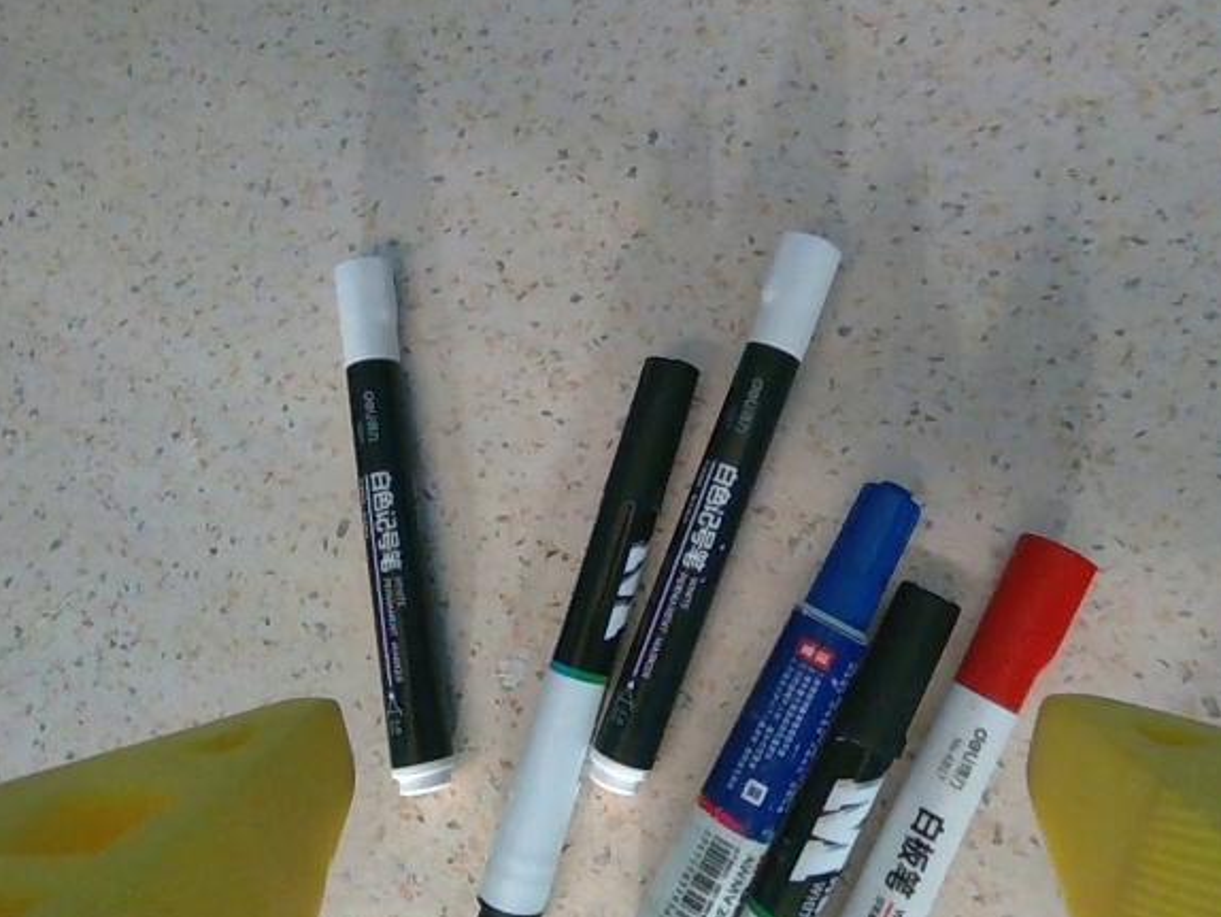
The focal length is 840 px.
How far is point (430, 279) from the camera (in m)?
0.244
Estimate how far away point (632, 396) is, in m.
0.226
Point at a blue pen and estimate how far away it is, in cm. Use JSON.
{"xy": [783, 724], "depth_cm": 18.5}
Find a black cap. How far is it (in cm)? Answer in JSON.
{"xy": [911, 639], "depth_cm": 18.9}
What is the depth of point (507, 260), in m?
0.240
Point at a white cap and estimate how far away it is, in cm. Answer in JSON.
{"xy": [803, 273], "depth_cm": 20.9}
